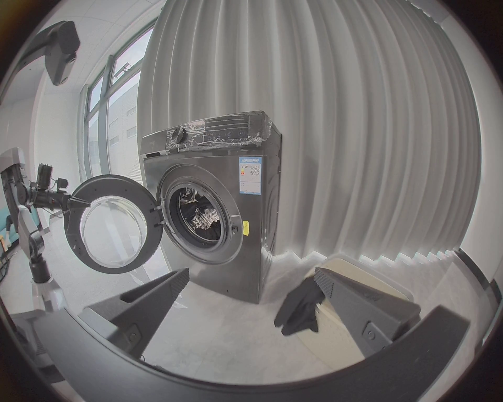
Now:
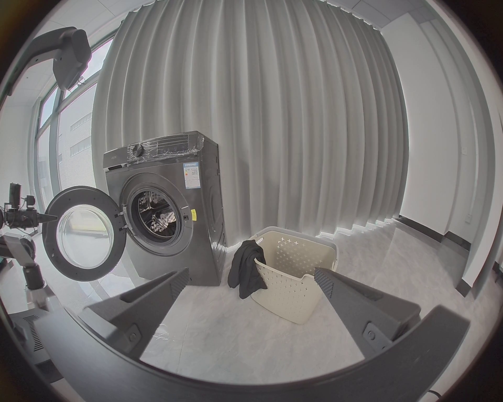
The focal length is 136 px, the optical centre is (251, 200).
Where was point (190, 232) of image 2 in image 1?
[238, 244]
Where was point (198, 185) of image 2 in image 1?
[258, 191]
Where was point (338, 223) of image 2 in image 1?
[402, 249]
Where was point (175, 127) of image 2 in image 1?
[230, 111]
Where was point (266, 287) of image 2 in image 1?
[316, 331]
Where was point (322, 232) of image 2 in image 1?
[383, 256]
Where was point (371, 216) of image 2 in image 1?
[436, 245]
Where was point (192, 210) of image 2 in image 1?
[245, 222]
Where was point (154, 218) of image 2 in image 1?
[197, 213]
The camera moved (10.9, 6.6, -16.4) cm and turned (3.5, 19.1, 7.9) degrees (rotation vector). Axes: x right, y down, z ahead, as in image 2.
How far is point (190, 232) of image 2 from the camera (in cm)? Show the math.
Same point in image 1: (238, 244)
Lens distortion: small
Without the rotation = (238, 244) rotated by (-3.5, -19.1, -7.9) degrees = (196, 263)
Disparity in y = 263 - 232 = 31 px
Pixels from centre = 263 - 200 = 63 px
Depth = (focal length * move down - pixels from centre * move ahead) / disparity = (136 * 6.6 - 63 * (-16.4)) / 31 = (897.6 - (-1033.2)) / 31 = 1930.8 / 31 = 62.3 cm
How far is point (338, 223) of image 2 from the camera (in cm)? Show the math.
Same point in image 1: (402, 249)
Lens distortion: too large to triangulate
Estimated depth: about 121.8 cm
